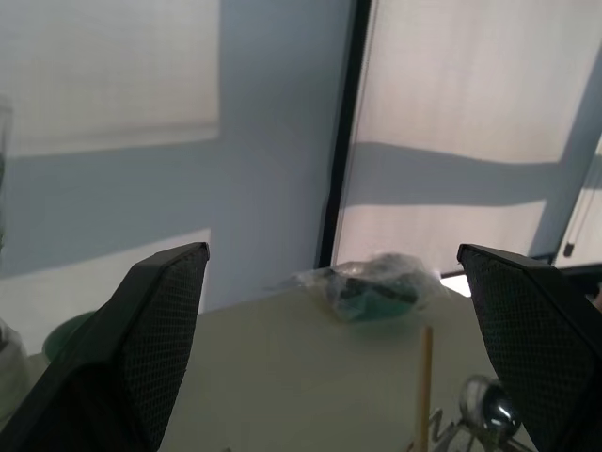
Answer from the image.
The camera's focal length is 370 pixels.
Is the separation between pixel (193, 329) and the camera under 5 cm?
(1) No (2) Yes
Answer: (1)
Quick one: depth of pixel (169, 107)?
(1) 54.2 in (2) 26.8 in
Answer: (2)
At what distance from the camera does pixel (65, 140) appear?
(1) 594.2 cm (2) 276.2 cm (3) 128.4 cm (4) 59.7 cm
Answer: (4)
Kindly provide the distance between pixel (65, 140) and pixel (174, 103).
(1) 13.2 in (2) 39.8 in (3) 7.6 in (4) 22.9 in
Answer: (3)
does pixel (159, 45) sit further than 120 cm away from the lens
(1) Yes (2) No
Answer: (2)
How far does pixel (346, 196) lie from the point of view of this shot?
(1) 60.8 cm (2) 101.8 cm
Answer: (2)
